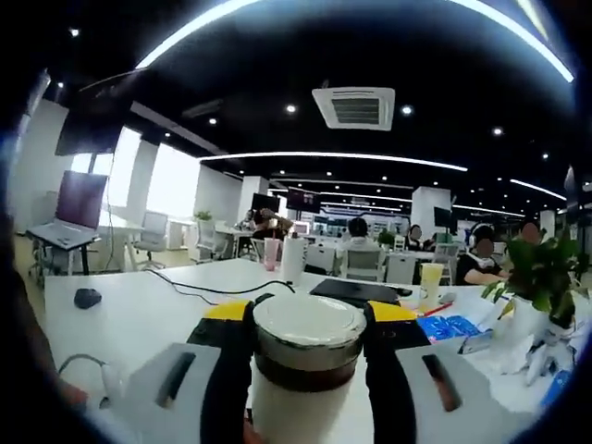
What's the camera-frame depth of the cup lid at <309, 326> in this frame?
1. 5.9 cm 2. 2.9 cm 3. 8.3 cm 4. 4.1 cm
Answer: 3
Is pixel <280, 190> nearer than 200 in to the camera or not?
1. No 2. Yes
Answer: 1
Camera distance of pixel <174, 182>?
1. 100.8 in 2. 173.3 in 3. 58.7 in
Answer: 2
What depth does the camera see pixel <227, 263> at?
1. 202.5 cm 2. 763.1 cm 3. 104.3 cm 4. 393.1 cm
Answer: 3
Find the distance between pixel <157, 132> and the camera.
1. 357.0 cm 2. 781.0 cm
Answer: 1
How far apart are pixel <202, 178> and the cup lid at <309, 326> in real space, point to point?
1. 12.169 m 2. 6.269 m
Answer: 2
